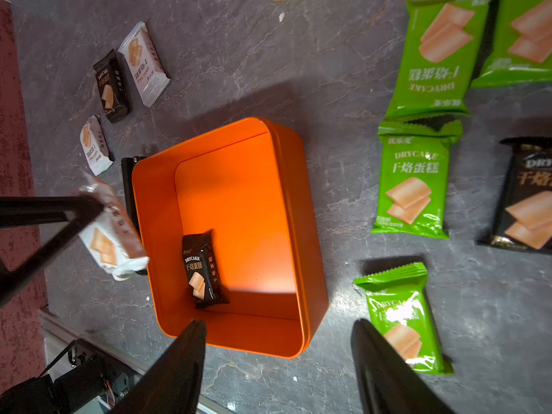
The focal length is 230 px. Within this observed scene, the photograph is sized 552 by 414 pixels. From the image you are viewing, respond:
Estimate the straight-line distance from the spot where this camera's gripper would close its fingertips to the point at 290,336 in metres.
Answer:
0.137

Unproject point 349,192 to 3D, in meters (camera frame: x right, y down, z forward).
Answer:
(0.066, -0.012, 0.208)

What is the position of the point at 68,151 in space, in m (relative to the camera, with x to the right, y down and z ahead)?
(-0.400, -0.100, 0.445)

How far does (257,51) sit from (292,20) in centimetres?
4.2

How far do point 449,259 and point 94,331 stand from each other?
2.003ft

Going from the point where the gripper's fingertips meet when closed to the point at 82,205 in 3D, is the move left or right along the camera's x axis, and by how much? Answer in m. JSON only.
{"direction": "left", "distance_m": 0.147}

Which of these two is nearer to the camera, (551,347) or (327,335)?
(551,347)

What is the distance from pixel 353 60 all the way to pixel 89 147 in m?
0.415

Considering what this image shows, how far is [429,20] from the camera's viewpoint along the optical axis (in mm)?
156

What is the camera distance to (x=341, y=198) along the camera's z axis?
8.36 inches

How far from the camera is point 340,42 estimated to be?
198 mm

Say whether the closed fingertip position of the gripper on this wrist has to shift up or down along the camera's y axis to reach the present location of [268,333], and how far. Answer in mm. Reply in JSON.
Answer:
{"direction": "down", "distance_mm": 66}

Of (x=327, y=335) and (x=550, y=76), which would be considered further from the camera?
(x=327, y=335)

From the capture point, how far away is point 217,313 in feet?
0.949

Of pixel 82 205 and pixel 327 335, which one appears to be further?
pixel 327 335

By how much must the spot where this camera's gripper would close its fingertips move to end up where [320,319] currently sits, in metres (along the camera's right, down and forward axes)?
(0.039, 0.044, 0.112)

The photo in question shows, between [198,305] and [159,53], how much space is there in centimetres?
30.9

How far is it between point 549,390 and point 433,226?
127 mm

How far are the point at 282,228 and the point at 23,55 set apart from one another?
2.276 ft

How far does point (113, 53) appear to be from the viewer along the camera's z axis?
0.331 metres

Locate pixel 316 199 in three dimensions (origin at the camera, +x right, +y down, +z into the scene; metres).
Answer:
(0.039, -0.007, 0.223)

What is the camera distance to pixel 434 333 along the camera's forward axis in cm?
17.9

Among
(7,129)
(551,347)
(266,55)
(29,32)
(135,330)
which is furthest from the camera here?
(7,129)

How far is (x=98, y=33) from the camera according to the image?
36.2 cm

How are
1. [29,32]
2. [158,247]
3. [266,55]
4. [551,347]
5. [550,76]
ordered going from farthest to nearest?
[29,32]
[158,247]
[266,55]
[551,347]
[550,76]

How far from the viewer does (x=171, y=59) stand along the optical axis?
29.3cm

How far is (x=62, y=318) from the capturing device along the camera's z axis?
1.767 ft
